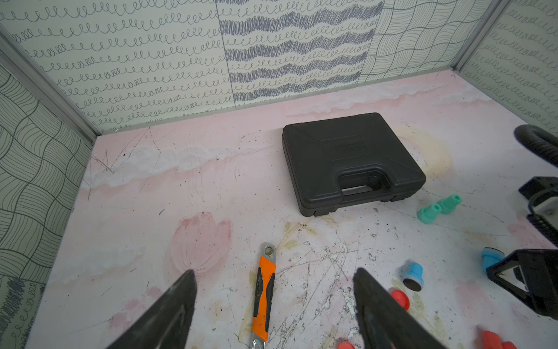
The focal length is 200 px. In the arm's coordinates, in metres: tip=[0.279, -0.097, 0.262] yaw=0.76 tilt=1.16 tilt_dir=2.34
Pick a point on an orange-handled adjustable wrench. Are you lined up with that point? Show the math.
Orange-handled adjustable wrench: pixel (266, 269)
Where the gripper would land if it went straight down: (278, 321)
Error right in the picture: about -0.019 m
Error up in the picture: about 0.061 m
Picture right, in the arm's axes = (cos(yaw), sin(yaw)) = (cos(0.76), sin(0.76)) = (0.725, 0.689)
Picture up, in the arm's axes = (-sin(yaw), cos(yaw)) = (-0.689, 0.725)
Move = error right * picture right + error up * picture up = -0.019 * (0.725, 0.689) + 0.061 * (-0.689, 0.725) = (-0.056, 0.031) m
Goal = tip + move = (0.279, -0.097) + (-0.056, 0.031) = (0.223, -0.066) m
Length of the move = sqrt((-0.056)^2 + 0.031^2) = 0.064 m
Lined up (within 0.02 m)? 0.064 >= 0.02, so no
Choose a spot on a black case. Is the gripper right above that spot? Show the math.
Black case: pixel (341, 153)
Where the gripper would land if it went straight down: (278, 321)
Error right in the picture: about 0.125 m
Error up in the picture: about 0.242 m
Picture right, in the arm's axes = (cos(yaw), sin(yaw)) = (cos(0.76), sin(0.76)) = (0.725, 0.689)
Picture up, in the arm's axes = (-sin(yaw), cos(yaw)) = (-0.689, 0.725)
Move = error right * picture right + error up * picture up = 0.125 * (0.725, 0.689) + 0.242 * (-0.689, 0.725) = (-0.076, 0.262) m
Goal = tip + move = (0.279, -0.097) + (-0.076, 0.262) = (0.203, 0.165) m
Length of the move = sqrt((-0.076)^2 + 0.262^2) = 0.273 m
Lined up (within 0.02 m)? 0.273 >= 0.02, so no
